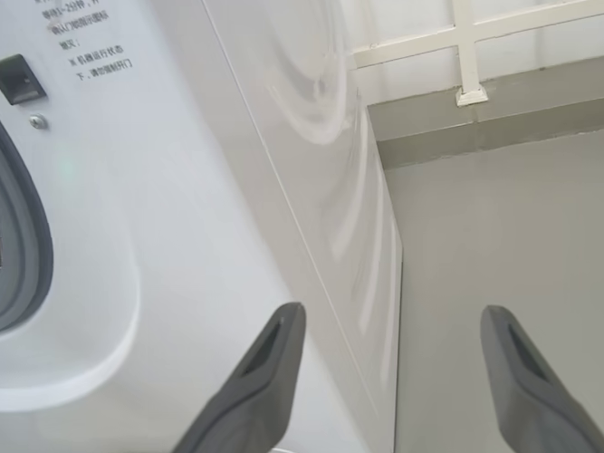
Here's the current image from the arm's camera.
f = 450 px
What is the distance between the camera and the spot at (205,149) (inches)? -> Approx. 9.4 in
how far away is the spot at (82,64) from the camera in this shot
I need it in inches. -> Approx. 8.8 in
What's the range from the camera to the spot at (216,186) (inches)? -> Approx. 9.8 in
